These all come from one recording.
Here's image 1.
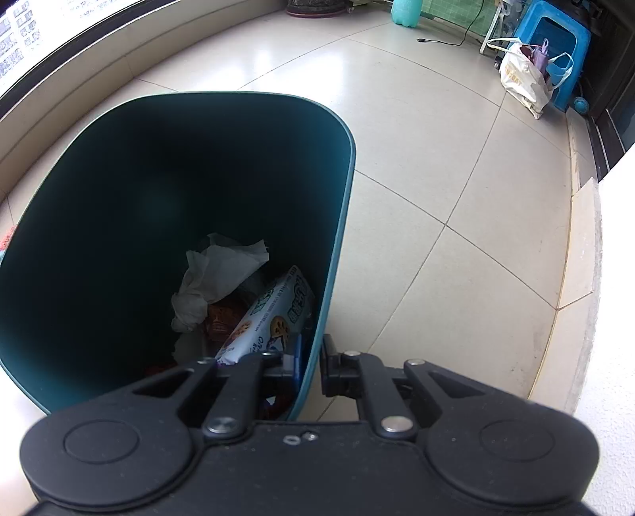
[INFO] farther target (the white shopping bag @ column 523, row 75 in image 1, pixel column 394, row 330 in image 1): The white shopping bag @ column 523, row 75 in image 1.
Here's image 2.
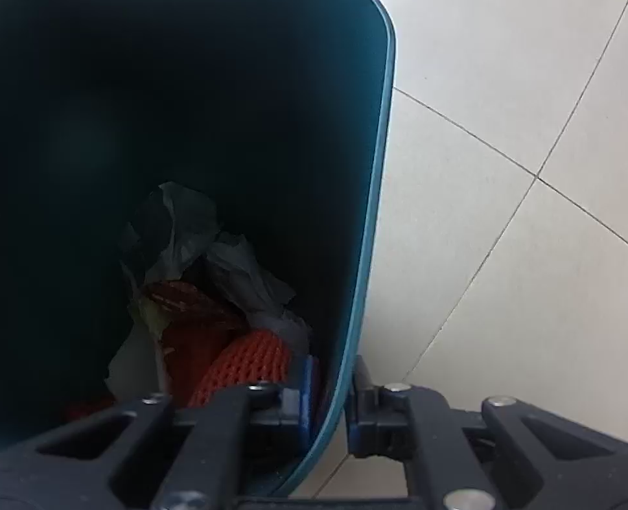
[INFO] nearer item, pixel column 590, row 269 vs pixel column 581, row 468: Pixel column 581, row 468.
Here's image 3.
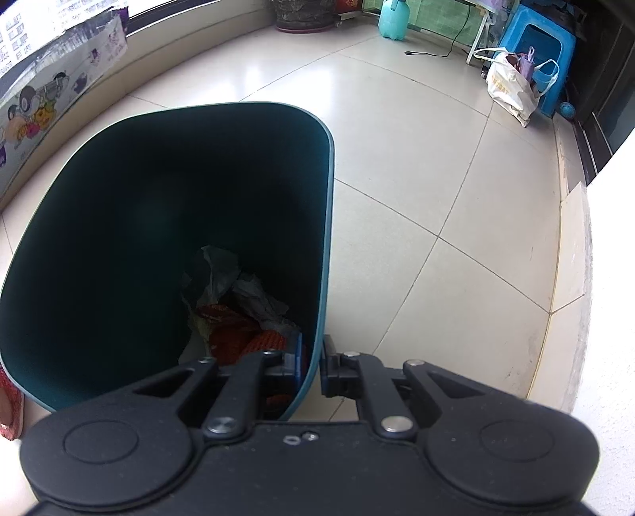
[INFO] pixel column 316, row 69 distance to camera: 0.79m.
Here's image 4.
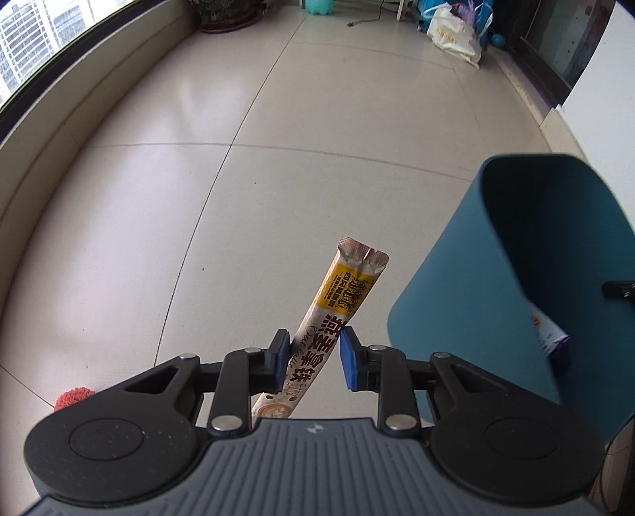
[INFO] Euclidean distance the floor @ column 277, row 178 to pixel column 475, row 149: 0.49m.
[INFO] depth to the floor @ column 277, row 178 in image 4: 0.55m.
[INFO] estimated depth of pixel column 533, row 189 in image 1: 0.55m.
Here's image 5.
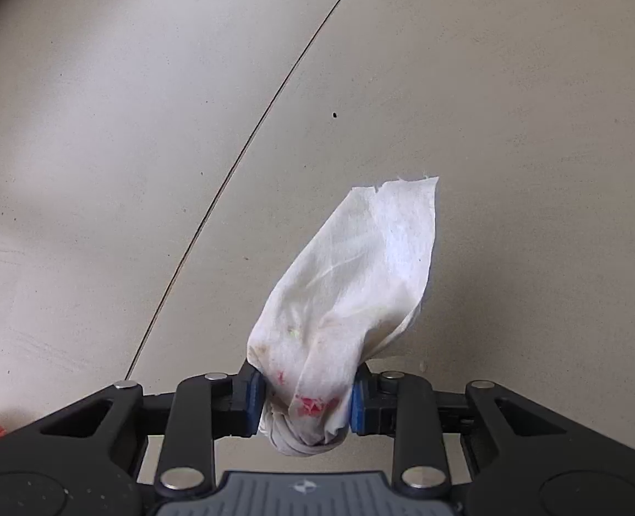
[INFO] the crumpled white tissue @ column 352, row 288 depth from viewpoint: 0.13m.
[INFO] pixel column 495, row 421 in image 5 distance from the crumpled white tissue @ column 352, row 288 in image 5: 0.06m.
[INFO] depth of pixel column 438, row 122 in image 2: 0.51m.
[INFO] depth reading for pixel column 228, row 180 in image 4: 0.54m.
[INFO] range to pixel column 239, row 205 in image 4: 0.52m.
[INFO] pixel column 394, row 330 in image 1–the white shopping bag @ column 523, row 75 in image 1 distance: 0.96m.
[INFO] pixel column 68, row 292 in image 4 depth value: 0.42m.
